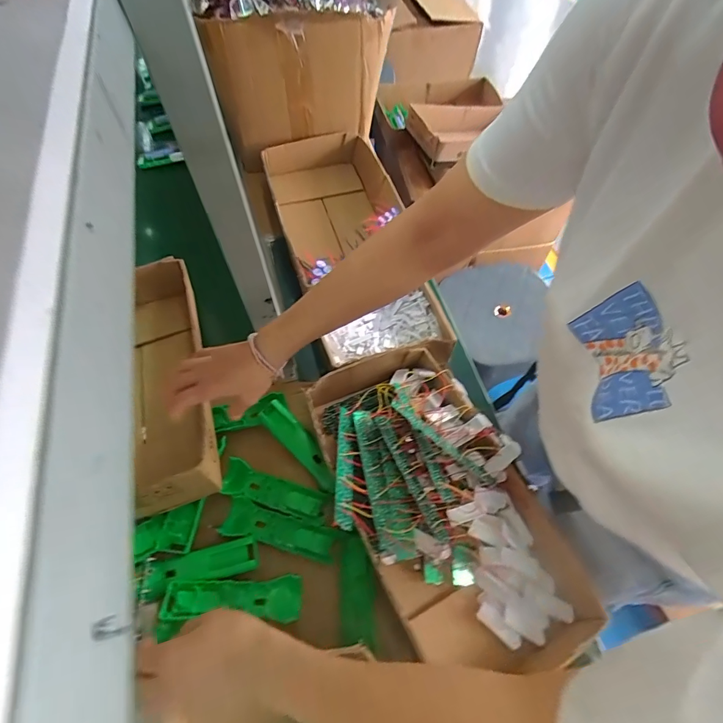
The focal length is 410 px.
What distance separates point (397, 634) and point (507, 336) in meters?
0.840

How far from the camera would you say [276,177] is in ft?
3.070

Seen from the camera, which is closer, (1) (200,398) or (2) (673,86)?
(2) (673,86)

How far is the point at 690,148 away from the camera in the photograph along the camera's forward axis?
0.209 m

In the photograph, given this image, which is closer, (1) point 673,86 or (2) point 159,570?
(1) point 673,86

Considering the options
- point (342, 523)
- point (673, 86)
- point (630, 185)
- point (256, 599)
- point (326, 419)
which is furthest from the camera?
point (326, 419)

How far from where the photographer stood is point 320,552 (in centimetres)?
54.5

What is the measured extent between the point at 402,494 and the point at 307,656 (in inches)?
8.98

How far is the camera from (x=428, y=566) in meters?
0.517

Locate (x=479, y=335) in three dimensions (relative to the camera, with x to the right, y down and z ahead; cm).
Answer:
(32.8, -7.2, 113.8)

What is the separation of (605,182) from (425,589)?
19.17 inches

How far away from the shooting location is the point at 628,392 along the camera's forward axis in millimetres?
261

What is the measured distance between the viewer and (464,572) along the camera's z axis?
1.689 feet

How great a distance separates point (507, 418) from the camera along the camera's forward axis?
72.8 cm

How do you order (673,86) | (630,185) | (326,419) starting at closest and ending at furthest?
(673,86) < (630,185) < (326,419)

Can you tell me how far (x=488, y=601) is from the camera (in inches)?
19.90

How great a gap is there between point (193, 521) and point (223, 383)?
8.65 inches

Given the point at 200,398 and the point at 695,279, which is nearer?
the point at 695,279

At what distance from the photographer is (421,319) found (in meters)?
0.715

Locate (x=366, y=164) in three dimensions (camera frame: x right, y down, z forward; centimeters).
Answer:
(1.1, -45.4, 93.8)

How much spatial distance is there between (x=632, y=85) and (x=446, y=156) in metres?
1.063

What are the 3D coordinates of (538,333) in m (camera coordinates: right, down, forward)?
(0.487, -0.077, 1.123)

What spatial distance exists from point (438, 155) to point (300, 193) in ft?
1.623
